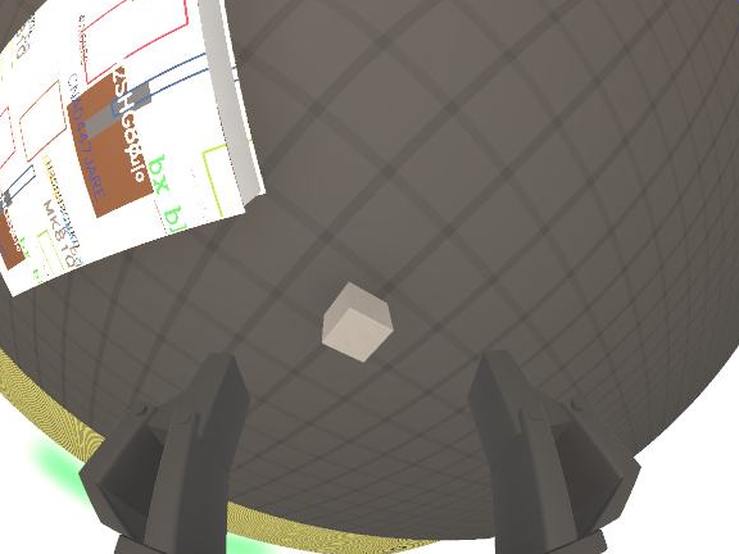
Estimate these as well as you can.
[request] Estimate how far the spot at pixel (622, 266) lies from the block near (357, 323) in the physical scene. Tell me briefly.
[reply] Looks like 0.212 metres.
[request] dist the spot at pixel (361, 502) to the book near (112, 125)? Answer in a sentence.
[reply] I get 0.461 metres.
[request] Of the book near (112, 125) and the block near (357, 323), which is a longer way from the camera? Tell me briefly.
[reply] Looks like the block.
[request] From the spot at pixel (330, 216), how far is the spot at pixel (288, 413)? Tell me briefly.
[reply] Roughly 0.167 metres.
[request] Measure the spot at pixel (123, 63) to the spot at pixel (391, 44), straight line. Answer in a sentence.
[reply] It's about 0.119 metres.
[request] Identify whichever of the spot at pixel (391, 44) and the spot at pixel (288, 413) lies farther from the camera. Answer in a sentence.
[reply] It would be the spot at pixel (288, 413).
